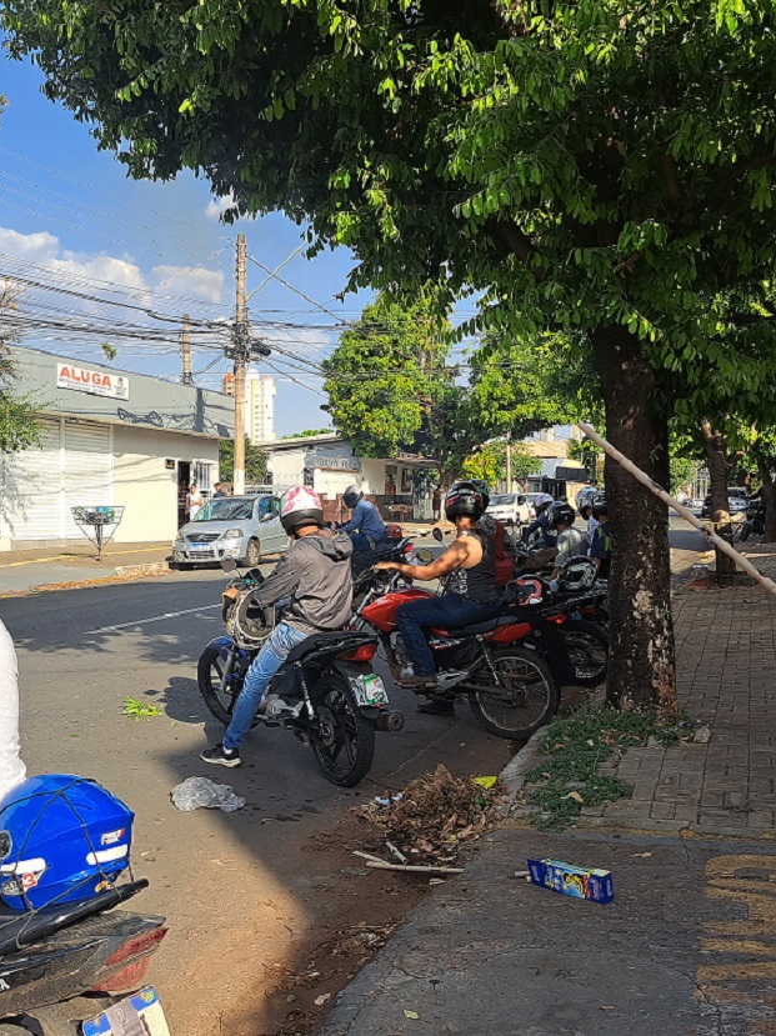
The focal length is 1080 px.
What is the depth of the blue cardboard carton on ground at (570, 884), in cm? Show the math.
Edges: (527, 872), (614, 888)
Real size: about 35.1 cm
Size in the image = sqrt((614 - 527)^2 + (888 - 872)^2) = 88 px
Depth = focal length * real size / size in the image = 1080 * 35.1 / 88 = 430.8 cm
